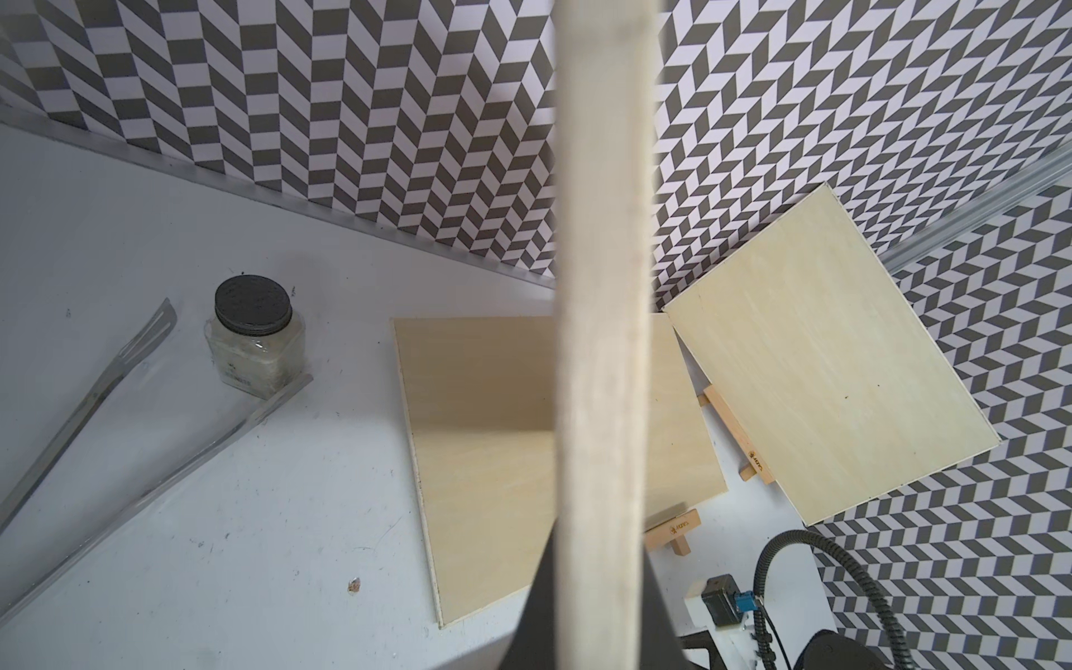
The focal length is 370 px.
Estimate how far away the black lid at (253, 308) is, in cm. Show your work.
Actual size ≈ 4.8 cm
Endpoints: (253, 275), (253, 335)
Size in pixels = 335 - 275 = 60 px
Distance from the camera = focal length · actual size / size in pixels = 370 · 4.8 / 60 = 29.6 cm
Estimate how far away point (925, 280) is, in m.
0.695
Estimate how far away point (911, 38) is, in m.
0.403
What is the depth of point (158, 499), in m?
0.299
